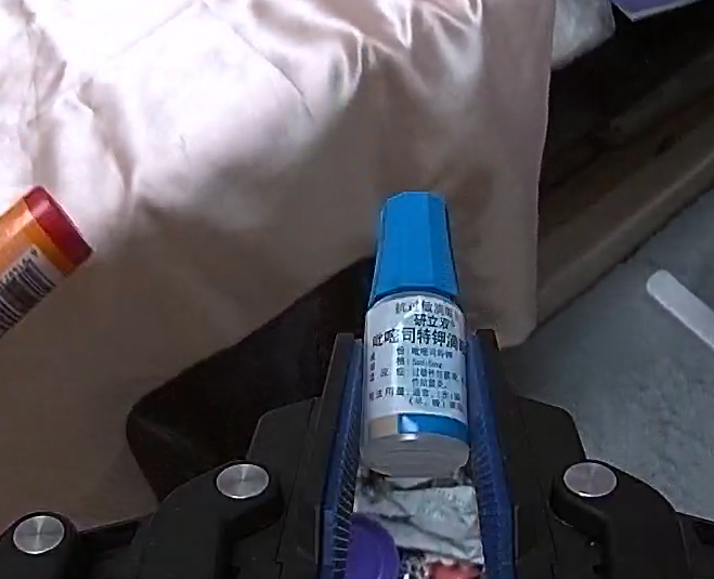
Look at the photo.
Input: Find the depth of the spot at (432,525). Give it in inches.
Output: 18.0 inches.
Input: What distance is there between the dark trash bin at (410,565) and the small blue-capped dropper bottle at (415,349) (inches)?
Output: 16.5 inches.
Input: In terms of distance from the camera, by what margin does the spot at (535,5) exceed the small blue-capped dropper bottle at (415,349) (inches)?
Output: 6.6 inches.
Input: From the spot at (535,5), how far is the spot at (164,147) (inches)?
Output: 7.1 inches.
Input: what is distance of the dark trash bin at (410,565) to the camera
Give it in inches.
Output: 18.9 inches.
